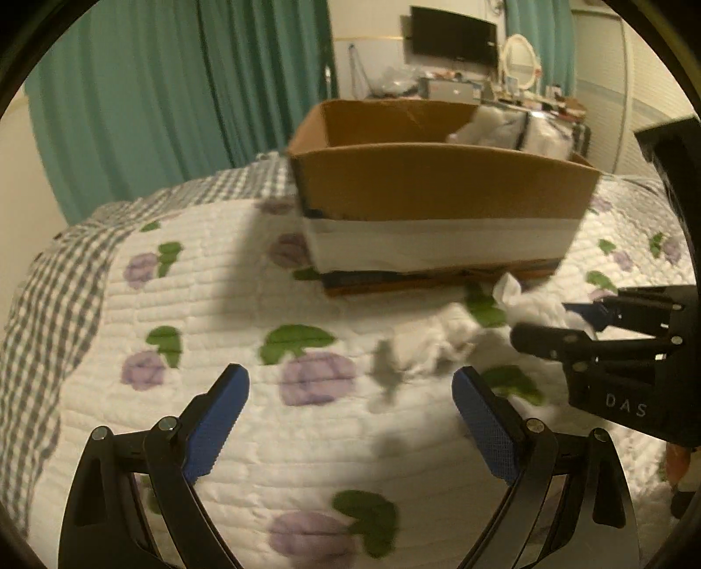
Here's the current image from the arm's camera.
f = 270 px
cluttered dresser (x, y): (517,91)
bag (x, y): (532,306)
deeper object, the point at (305,444) vs the white quilt near (210,315): the white quilt near (210,315)
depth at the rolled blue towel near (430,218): rolled blue towel not found
